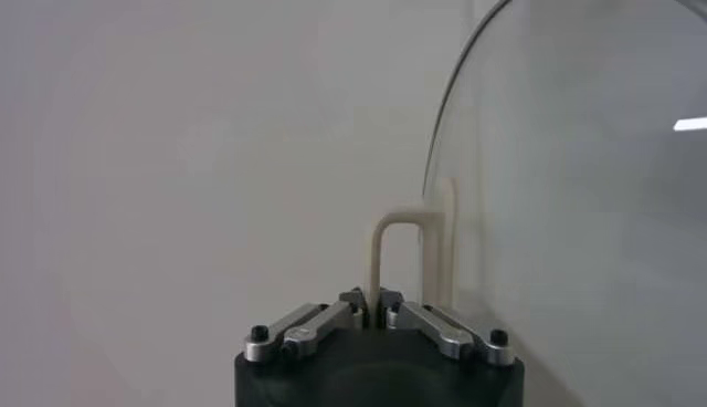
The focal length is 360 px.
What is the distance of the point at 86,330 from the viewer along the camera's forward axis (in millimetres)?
625

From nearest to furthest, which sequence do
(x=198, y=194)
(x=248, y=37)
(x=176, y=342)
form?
1. (x=248, y=37)
2. (x=198, y=194)
3. (x=176, y=342)

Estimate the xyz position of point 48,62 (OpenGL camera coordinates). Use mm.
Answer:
(-447, 207, -524)

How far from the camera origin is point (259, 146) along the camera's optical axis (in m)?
0.557

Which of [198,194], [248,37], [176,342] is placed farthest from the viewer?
[176,342]

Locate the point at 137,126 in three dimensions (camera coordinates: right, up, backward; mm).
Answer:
(-331, 119, -548)

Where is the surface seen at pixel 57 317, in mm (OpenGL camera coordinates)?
(-511, -193, -619)

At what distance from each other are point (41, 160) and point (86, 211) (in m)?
0.099

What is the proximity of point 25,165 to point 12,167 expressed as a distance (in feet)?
0.068

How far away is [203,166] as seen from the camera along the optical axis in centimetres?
56.3

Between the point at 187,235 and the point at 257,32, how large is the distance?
0.331 meters

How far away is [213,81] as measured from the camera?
0.534 meters

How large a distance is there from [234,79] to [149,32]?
0.440ft

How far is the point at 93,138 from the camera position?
551 millimetres

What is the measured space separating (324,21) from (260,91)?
136mm

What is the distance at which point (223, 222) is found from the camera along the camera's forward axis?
583mm

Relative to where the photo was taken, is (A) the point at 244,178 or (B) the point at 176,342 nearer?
(A) the point at 244,178

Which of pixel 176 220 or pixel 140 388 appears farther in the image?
pixel 140 388

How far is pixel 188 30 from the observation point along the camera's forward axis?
518 mm

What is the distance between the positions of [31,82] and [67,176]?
14.2 centimetres

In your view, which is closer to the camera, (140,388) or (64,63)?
(64,63)

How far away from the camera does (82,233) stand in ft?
1.921

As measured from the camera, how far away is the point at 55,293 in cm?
60.9
